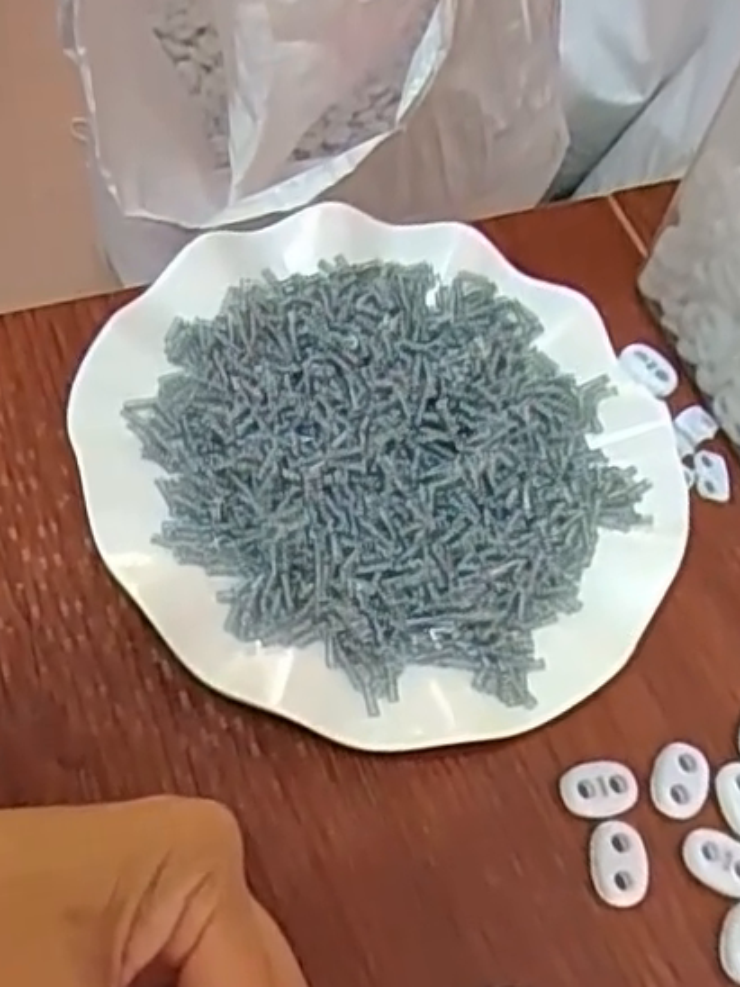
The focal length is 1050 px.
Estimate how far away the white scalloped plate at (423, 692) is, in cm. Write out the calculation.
Edges: (78, 478), (686, 478)
Actual size ≈ 19.2 cm
Apparent size = 686 - 78 = 608 px
Distance from the camera = focal length × actual size / apparent size = 1050 × 19.2 / 608 = 33.2 cm
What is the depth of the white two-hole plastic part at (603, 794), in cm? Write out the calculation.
Edges: (558, 789), (638, 789)
Actual size ≈ 2.3 cm
Apparent size = 638 - 558 = 80 px
Distance from the camera = focal length × actual size / apparent size = 1050 × 2.3 / 80 = 30.2 cm
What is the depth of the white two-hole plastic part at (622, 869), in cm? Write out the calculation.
Edges: (619, 820), (619, 908)
Actual size ≈ 2.5 cm
Apparent size = 908 - 820 = 88 px
Distance from the camera = focal length × actual size / apparent size = 1050 × 2.5 / 88 = 29.8 cm
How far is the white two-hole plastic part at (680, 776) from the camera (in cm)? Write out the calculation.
Edges: (679, 742), (679, 820)
Actual size ≈ 2.3 cm
Apparent size = 820 - 742 = 78 px
Distance from the camera = focal length × actual size / apparent size = 1050 × 2.3 / 78 = 31.0 cm
